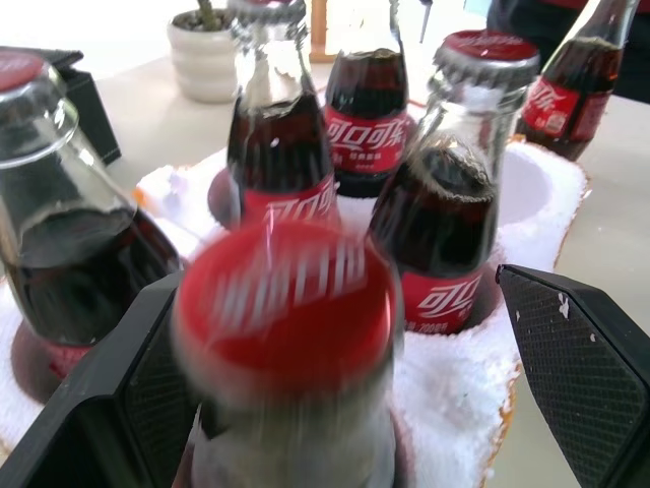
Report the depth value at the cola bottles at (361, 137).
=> About 9.1 in.
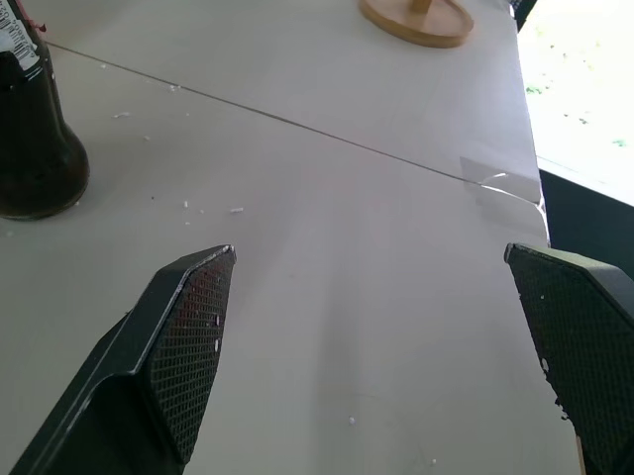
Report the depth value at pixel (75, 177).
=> About 8.3 in.
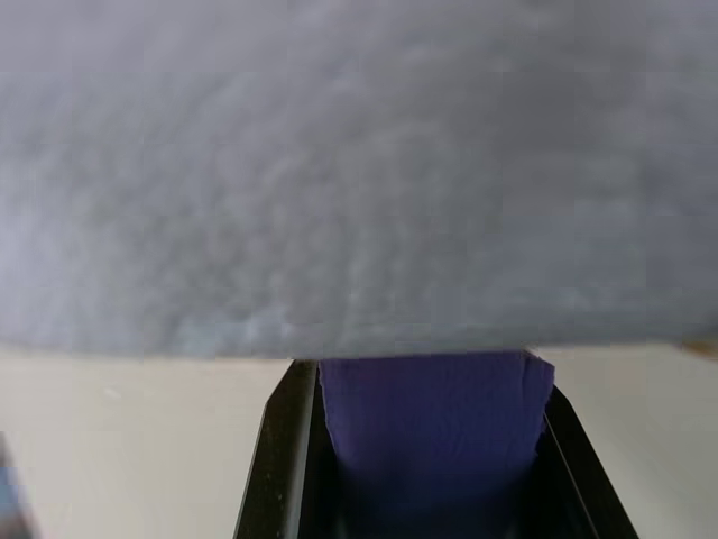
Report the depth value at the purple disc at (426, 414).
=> About 2.1 in.
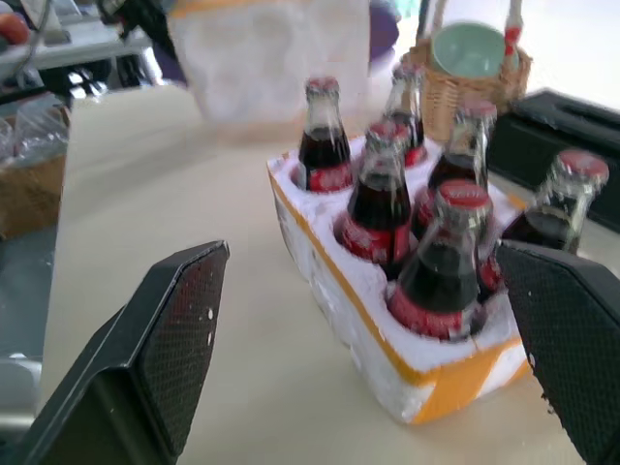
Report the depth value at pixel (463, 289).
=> About 8.3 in.
